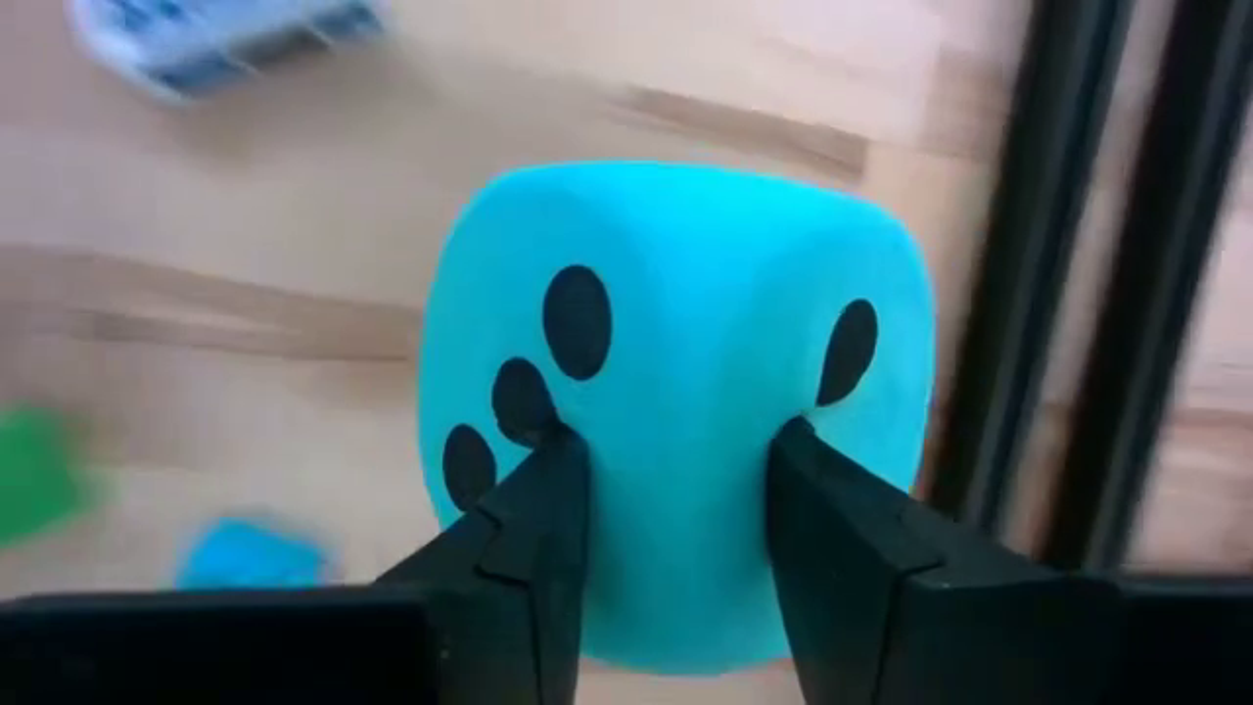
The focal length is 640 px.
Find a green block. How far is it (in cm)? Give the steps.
Position in the image: (42, 488)
Endpoints: (43, 410), (43, 527)
Size in the image = 527 − 410 = 117 px
Physical size ≈ 3.4 cm
Depth = focal length × physical size ÷ size in the image = 640 × 3.4 ÷ 117 = 18.6 cm
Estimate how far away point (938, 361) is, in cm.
22.5
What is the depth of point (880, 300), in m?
0.111
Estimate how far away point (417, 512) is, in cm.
20.0
